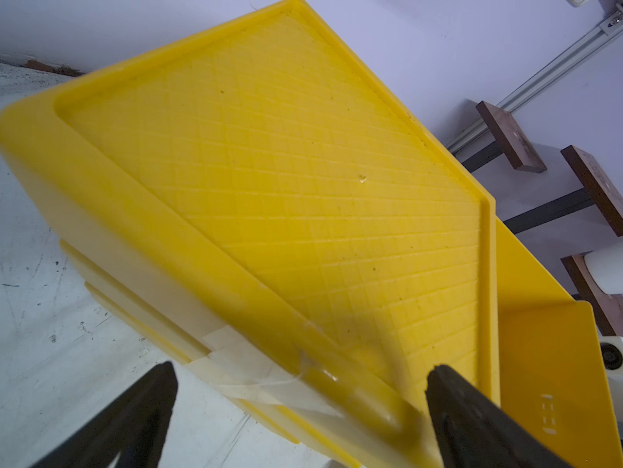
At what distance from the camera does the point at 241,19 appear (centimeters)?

13 centimeters

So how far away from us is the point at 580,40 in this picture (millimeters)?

515 millimeters

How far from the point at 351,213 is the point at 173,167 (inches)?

3 inches

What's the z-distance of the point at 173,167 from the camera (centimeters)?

9 centimeters

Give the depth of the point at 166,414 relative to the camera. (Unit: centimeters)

9 centimeters

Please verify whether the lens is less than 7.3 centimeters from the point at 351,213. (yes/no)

No

